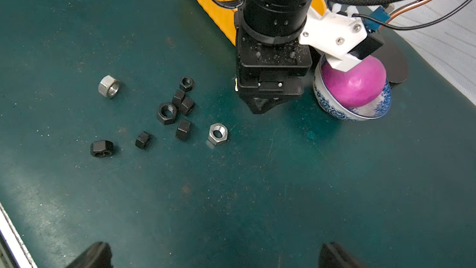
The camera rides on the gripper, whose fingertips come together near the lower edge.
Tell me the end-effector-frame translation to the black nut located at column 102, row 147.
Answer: Move 12.2 centimetres left, 3.4 centimetres down and 14.5 centimetres forward.
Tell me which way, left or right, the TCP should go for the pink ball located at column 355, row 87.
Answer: Should be right.
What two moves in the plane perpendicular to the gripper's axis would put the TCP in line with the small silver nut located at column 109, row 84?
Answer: Correction is 12.9 centimetres left and 1.7 centimetres up.
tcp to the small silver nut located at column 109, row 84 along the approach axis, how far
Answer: 20.3 centimetres forward.
